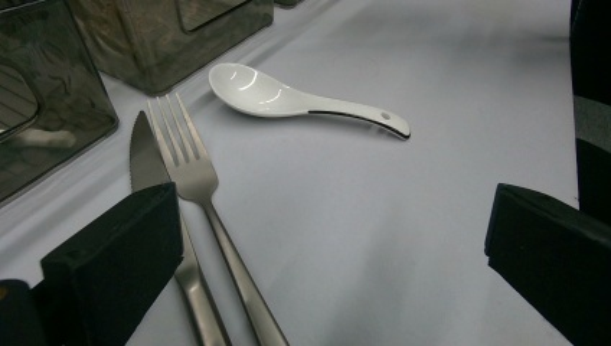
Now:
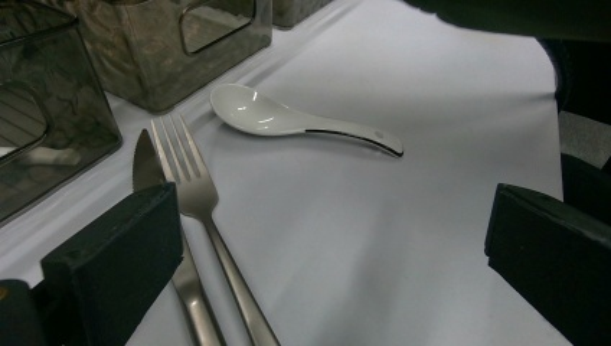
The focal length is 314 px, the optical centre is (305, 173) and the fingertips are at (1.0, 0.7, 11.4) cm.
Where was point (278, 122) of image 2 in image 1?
[280, 103]
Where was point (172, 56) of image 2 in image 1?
[169, 35]
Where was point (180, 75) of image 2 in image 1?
[178, 55]
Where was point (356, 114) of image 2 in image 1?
[361, 95]
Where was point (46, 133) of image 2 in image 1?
[38, 114]
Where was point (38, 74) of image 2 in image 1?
[25, 50]
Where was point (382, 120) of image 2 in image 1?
[388, 99]
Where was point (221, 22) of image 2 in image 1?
[220, 0]
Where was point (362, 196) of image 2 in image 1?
[367, 181]
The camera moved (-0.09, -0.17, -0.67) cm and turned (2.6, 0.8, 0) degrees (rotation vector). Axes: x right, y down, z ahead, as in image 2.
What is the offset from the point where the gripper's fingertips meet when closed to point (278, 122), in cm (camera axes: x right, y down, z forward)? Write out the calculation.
In image 1: (280, 103)
Lens distortion: small
With the camera's turn undone = (280, 103) rotated by (-2.6, -0.8, 0) degrees = (276, 118)
Shift in y = 118 - 122 = -4 px, too small to triangulate
Depth by eye: about 22.5 cm
Right of the camera = (x - centre x) * depth / focal length = (278 - 305) * 22.5 / 314 = -1.9 cm
Down from the camera = (y - centre y) * depth / focal length = (122 - 173) * 22.5 / 314 = -3.7 cm
From the fingertips = (right, down, depth) - fingertips = (-1.9, -3.7, 22.5) - (1.0, 0.7, 11.4) = (-2.9, -4.4, 11.1) cm
Between the fingers? no
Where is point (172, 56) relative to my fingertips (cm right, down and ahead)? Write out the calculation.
In image 1: (169, 35)
Lens distortion: small
With the camera's turn undone = (169, 35) rotated by (-2.6, -0.8, 0) degrees = (166, 51)
Shift in x = 166 - 172 = -6 px, too small to triangulate
Depth by eye: about 20.9 cm
Right of the camera = (x - centre x) * depth / focal length = (172 - 305) * 20.9 / 314 = -8.9 cm
Down from the camera = (y - centre y) * depth / focal length = (56 - 173) * 20.9 / 314 = -7.8 cm
From the fingertips = (right, down, depth) - fingertips = (-8.9, -7.8, 20.9) - (1.0, 0.7, 11.4) = (-9.9, -8.5, 9.5) cm
Between the fingers? no
